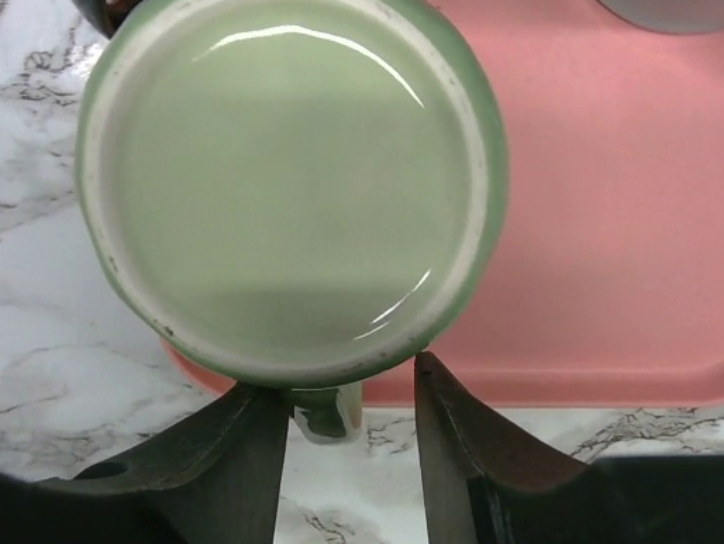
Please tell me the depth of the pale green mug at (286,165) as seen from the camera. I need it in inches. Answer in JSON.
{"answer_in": 3.8}
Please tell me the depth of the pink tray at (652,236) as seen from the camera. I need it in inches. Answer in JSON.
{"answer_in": 7.3}
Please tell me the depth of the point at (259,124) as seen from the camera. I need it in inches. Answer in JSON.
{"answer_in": 3.7}
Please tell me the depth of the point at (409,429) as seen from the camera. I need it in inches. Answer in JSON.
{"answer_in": 8.3}
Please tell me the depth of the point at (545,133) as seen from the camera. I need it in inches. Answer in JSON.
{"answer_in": 7.0}
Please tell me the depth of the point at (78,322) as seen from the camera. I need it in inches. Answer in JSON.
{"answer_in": 8.0}
